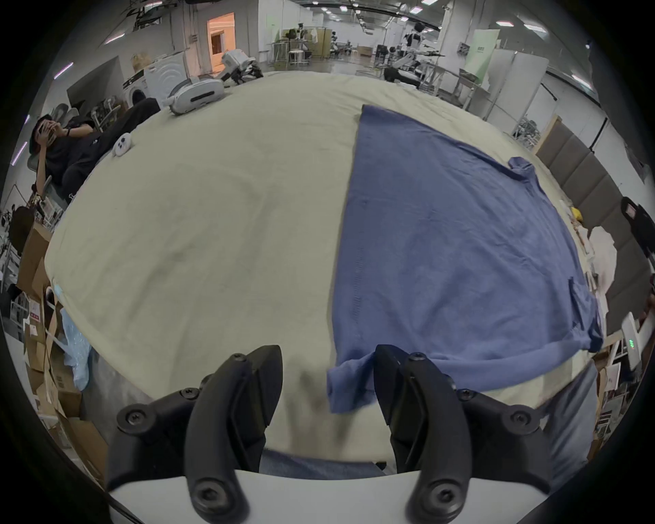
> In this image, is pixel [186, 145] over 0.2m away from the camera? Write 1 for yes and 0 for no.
1
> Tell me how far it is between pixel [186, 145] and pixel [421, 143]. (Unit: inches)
Best guess: 16.7in.
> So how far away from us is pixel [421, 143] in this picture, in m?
The camera is 0.280m from pixel [421, 143].
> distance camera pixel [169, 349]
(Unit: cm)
I'd say 11.2cm.
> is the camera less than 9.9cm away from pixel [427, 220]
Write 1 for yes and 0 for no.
0
